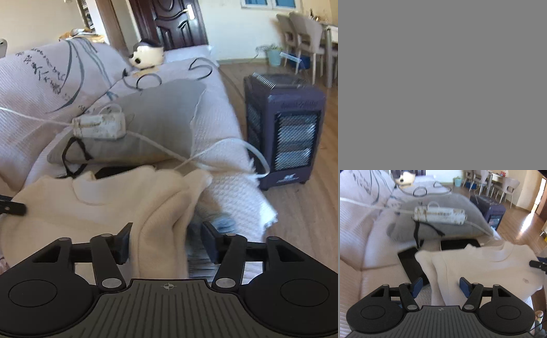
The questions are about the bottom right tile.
[request] What depth does the camera see the spot at (389,249) at?
Options: 18.6 inches | 43.4 inches | 28.4 inches | 12.2 inches
[reply] 12.2 inches
[request] Estimate how far from the lens the spot at (472,233) is.
Options: 13.1 inches | 7.6 inches
[reply] 13.1 inches
[request] Estimate depth: the spot at (374,202).
Options: 15.7 inches | 10.9 inches
[reply] 15.7 inches
[request] Depth reading at the spot at (430,303)?
Options: 8.5 inches | 16.3 inches | 31.3 inches | 60.0 inches
[reply] 8.5 inches
[request] Which is nearer to the camera, would you say: the spot at (455,218) or the spot at (449,199)?
Options: the spot at (455,218) | the spot at (449,199)
[reply] the spot at (455,218)
[request] I need the actual distance from the spot at (449,199) to the spot at (509,218), not the on-screen one.
Options: 14.5 inches | 63.6 inches | 6.9 inches | 30.4 inches
[reply] 63.6 inches
[request] Need depth of the spot at (509,218) from the camera.
Options: 192.3 inches | 101.6 inches | 53.7 inches | 28.3 inches
[reply] 53.7 inches
